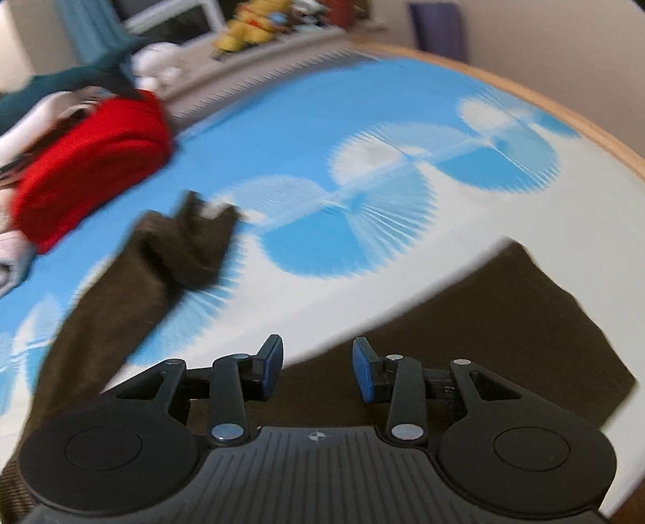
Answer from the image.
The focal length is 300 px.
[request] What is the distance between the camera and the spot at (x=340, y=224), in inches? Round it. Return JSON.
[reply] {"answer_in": 17}
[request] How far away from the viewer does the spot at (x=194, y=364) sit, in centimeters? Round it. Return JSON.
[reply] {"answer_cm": 33}
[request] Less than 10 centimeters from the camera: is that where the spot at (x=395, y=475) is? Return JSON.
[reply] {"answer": true}
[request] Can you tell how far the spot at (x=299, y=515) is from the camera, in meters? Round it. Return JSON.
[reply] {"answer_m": 0.03}
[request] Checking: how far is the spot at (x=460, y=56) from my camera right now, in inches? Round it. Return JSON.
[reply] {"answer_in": 37}
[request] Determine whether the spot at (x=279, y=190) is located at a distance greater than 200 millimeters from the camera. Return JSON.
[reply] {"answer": true}
